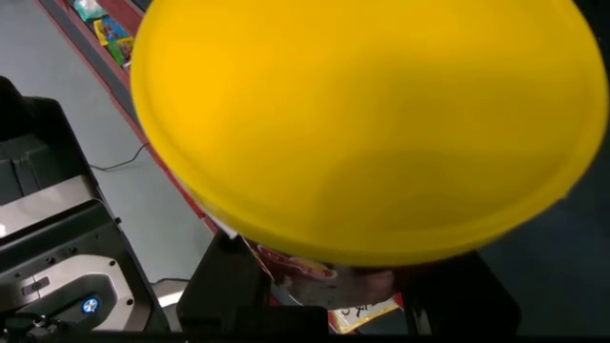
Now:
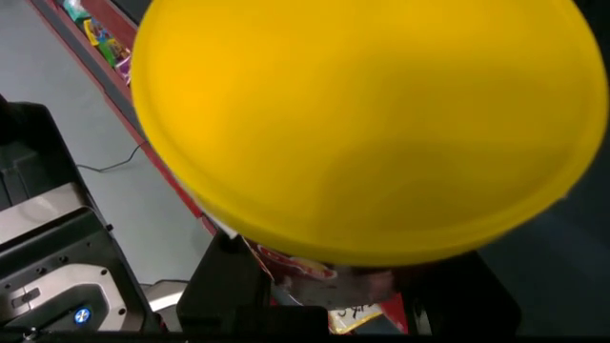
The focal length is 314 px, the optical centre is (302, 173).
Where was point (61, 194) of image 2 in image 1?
[71, 186]
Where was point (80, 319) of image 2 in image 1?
[88, 309]
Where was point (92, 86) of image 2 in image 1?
[99, 86]
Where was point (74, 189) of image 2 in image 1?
[84, 181]
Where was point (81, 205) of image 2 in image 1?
[91, 197]
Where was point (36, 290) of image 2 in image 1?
[46, 279]
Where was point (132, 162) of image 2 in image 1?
[137, 162]
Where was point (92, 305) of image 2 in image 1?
[101, 295]
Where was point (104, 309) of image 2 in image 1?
[112, 299]
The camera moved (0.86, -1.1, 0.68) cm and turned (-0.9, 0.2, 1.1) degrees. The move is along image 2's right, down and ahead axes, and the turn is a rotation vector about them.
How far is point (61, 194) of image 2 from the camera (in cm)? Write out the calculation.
Same point in image 1: (71, 186)
Lens distortion: small
Corrected for the turn = (71, 186) rotated by (0.9, -0.2, -1.1) degrees = (70, 186)
Shift in x = 70 − 61 = 9 px, too small to triangulate
Depth ≈ 43.7 cm
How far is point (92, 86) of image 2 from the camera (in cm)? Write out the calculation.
Same point in image 1: (99, 86)
Lens distortion: small
Corrected for the turn = (99, 86) rotated by (0.9, -0.2, -1.1) degrees = (95, 84)
Shift in x = 95 − 92 = 3 px, too small to triangulate
Depth ≈ 157.0 cm
